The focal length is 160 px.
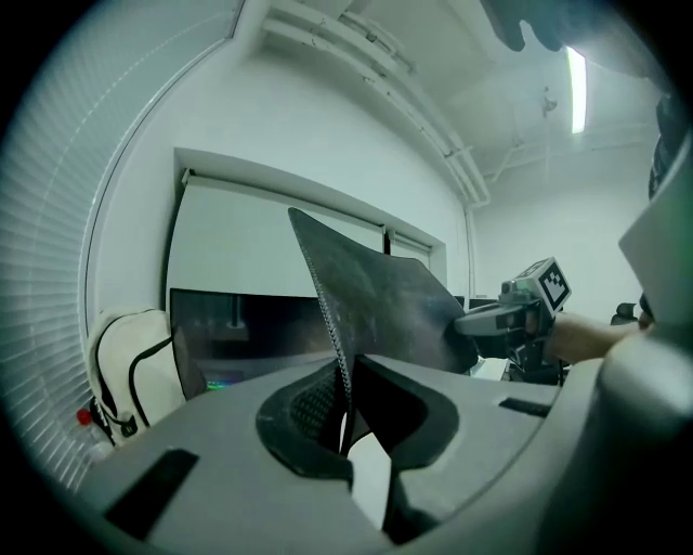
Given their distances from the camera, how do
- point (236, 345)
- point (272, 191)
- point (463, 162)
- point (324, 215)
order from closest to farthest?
point (236, 345) → point (272, 191) → point (324, 215) → point (463, 162)

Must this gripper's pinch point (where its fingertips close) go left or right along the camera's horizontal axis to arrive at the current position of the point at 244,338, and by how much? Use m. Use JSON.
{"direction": "left", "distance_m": 0.301}

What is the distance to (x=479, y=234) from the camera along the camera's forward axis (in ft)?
7.459

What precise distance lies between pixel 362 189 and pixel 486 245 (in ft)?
8.173

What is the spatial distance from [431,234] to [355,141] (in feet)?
3.454

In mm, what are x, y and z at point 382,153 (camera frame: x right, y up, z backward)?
(284, 982, -1116)

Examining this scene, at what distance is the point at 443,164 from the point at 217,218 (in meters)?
2.388

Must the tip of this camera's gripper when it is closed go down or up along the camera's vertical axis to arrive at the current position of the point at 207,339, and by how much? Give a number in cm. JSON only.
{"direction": "down", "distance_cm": 12.1}

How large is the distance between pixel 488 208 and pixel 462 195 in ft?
1.730

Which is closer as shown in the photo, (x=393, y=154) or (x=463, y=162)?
(x=393, y=154)

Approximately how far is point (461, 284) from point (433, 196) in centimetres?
121.1

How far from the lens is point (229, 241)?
0.657 metres

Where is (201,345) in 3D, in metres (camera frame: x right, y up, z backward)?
(-0.395, -0.189, -0.339)

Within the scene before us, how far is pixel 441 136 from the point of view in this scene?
48.76 inches

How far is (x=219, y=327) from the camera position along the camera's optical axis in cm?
36.7

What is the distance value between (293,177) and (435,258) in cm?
163.9

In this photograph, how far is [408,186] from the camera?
1283 mm

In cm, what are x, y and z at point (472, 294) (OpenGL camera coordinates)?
(193.6, -28.5, -216.3)

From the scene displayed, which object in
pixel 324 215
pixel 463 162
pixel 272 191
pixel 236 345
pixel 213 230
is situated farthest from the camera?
pixel 463 162

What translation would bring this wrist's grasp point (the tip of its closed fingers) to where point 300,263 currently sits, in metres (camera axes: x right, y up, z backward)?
(-0.260, 0.118, -0.750)

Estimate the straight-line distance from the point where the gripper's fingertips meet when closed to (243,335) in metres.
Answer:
0.437

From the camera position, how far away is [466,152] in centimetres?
135.2

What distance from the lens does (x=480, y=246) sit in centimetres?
225.1

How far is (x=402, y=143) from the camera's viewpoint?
4.357 feet

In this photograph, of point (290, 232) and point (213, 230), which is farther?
point (290, 232)

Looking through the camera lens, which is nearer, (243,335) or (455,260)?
(243,335)

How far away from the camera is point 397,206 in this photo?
1.154 m
